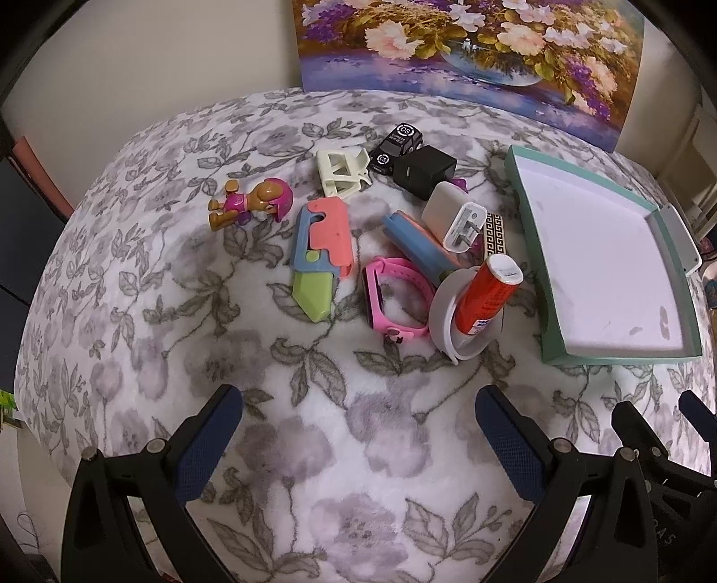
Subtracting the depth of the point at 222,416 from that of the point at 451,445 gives 70 mm.
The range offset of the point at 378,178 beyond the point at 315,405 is 80 mm.
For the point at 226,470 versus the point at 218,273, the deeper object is the point at 218,273.
